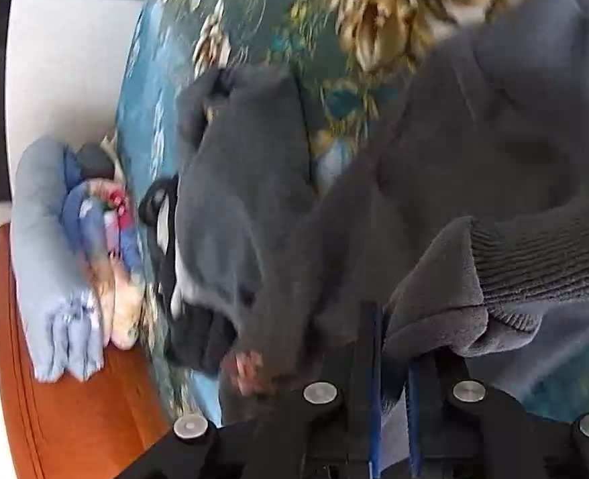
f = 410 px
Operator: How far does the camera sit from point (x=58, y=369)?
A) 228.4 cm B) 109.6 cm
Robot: B
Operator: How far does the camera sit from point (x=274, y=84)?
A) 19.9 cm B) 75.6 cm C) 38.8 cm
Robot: C
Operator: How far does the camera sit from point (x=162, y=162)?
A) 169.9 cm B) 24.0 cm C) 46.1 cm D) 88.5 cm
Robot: D
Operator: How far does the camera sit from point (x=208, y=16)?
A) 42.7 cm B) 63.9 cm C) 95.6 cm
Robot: B
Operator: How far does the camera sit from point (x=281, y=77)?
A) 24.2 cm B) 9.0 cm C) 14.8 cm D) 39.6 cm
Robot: D
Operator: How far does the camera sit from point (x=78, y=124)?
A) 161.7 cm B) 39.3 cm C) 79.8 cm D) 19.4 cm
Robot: A
